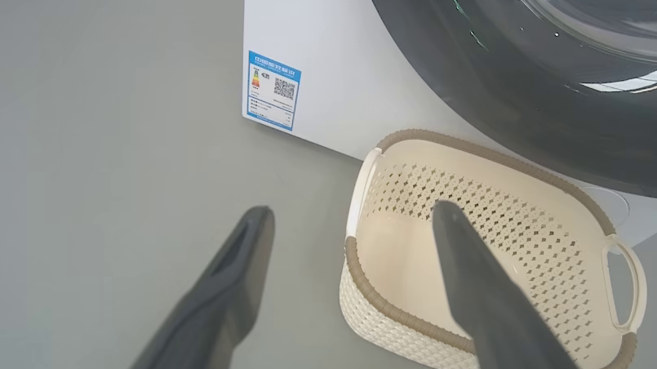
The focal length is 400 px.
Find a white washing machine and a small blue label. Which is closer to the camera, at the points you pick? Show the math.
White washing machine: pixel (315, 21), depth ≈ 39.1 cm
Small blue label: pixel (272, 89), depth ≈ 47.1 cm
Compare the depths: 39.1 < 47.1
Closer to the camera: white washing machine
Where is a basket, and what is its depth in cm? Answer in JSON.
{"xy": [544, 251], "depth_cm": 47.3}
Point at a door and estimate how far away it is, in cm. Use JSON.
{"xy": [578, 104], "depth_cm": 33.5}
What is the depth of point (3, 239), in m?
0.368
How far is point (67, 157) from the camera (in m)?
0.437
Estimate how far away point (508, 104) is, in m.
0.339
